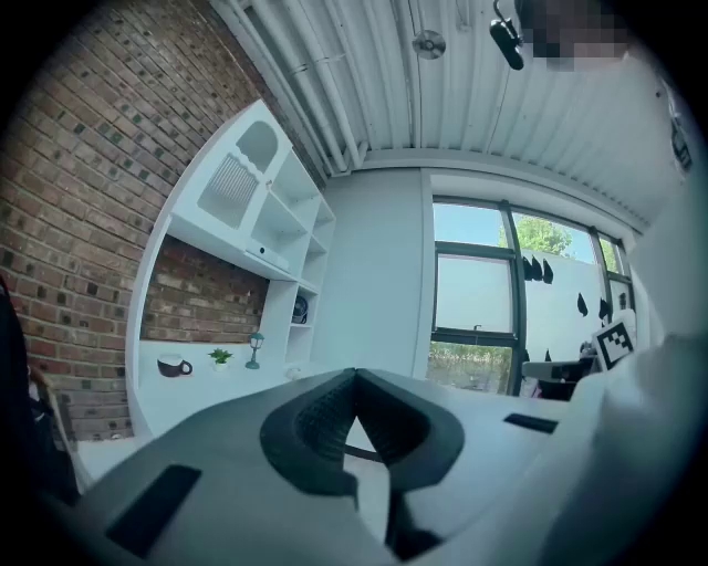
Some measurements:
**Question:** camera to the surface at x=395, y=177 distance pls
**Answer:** It's roughly 1566 mm from the lens.

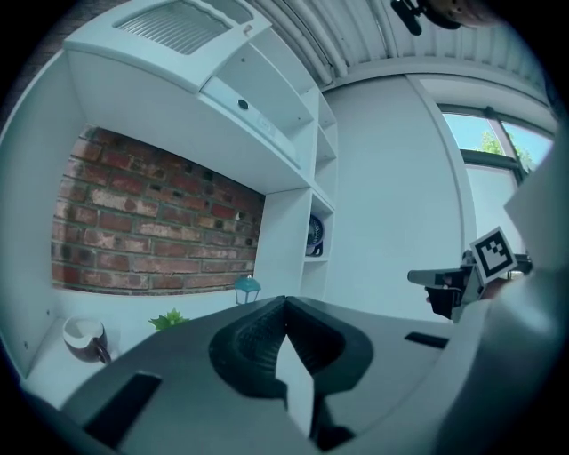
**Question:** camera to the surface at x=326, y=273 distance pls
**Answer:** It's roughly 629 mm from the lens.

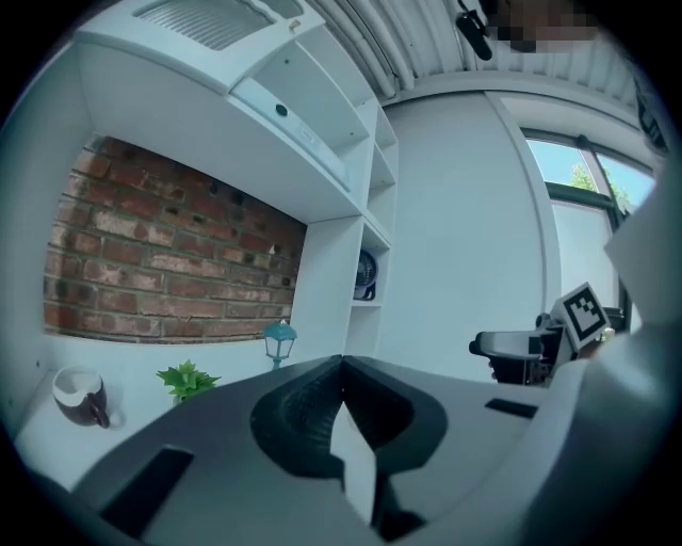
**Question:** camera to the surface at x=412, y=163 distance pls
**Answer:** It's roughly 797 mm from the lens.

